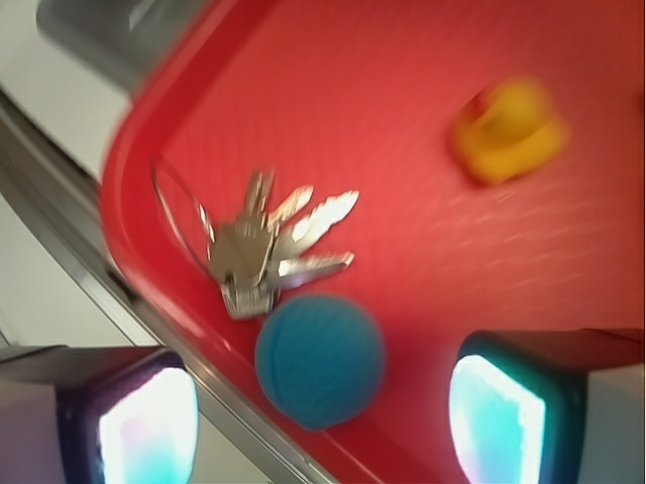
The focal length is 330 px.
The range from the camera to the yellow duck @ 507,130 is 10.3 cm.
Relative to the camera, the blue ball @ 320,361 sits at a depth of 9.4 cm.
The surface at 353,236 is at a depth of 13.0 cm.
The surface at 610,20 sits 11.7 cm from the camera.
